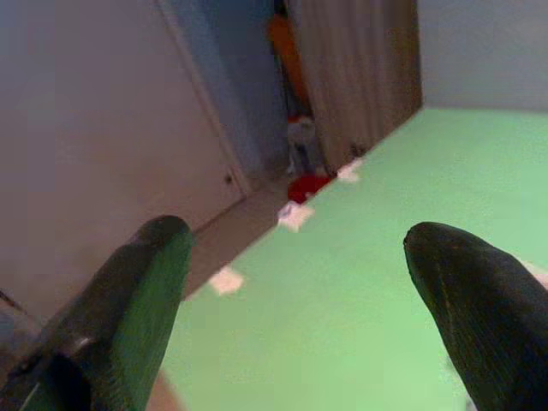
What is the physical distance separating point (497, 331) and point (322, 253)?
37.0 centimetres

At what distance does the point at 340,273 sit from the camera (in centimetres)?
39.6

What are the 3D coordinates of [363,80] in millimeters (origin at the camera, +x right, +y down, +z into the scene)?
(231, -335, 913)

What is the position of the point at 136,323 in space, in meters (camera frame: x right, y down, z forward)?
(-0.026, 0.021, 0.064)

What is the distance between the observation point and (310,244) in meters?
0.450

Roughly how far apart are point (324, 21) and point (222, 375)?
0.874 m

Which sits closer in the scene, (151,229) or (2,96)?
(151,229)

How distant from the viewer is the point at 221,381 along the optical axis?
33.4 cm

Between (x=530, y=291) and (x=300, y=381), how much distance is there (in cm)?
28.6

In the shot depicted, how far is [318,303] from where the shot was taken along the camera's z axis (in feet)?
1.224

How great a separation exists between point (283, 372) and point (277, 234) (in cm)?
20.2

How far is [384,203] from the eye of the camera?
46.9 centimetres

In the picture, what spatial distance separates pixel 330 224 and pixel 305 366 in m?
0.199

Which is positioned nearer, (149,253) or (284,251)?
(149,253)

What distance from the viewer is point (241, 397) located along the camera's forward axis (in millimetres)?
315

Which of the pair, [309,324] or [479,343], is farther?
[309,324]

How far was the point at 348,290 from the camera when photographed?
374 millimetres

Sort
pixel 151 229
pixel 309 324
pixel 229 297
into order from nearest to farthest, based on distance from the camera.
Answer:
pixel 151 229
pixel 309 324
pixel 229 297

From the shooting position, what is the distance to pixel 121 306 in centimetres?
6.1

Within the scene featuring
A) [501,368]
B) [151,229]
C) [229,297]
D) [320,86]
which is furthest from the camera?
[320,86]

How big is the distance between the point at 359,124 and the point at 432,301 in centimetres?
99.7

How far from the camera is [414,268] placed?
0.095 metres

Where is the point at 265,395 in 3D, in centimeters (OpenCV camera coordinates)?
(-1.0, 16.8, 31.0)
